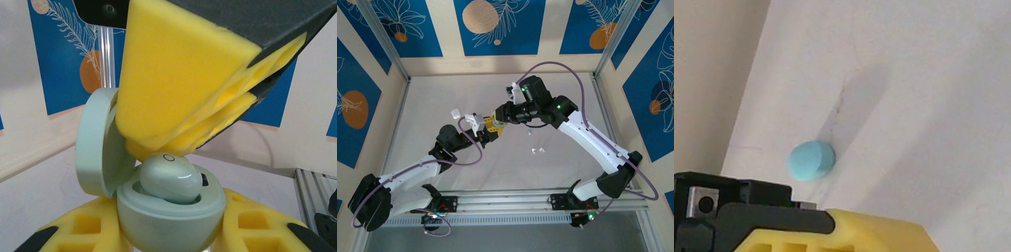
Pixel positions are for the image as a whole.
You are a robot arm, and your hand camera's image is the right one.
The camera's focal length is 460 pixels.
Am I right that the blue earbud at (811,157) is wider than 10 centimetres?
no
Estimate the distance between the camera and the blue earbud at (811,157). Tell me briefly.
52.5 centimetres, roughly.
